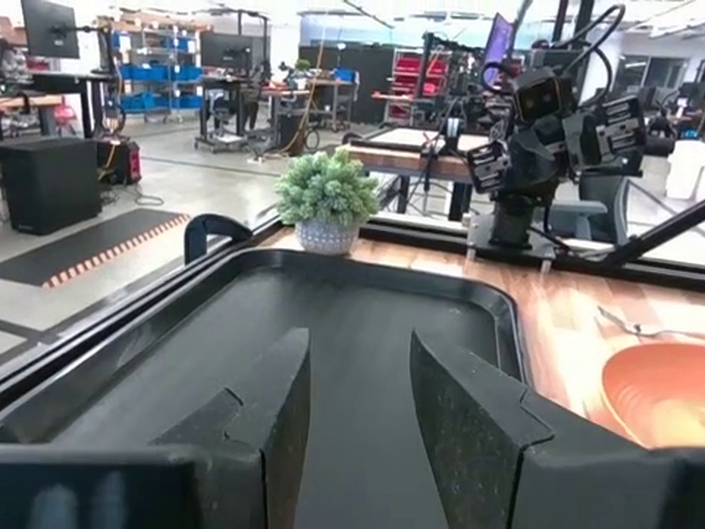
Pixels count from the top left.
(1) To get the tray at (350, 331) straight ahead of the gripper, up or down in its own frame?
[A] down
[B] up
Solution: [A] down
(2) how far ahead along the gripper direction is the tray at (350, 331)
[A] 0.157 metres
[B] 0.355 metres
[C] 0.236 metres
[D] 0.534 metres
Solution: [B] 0.355 metres
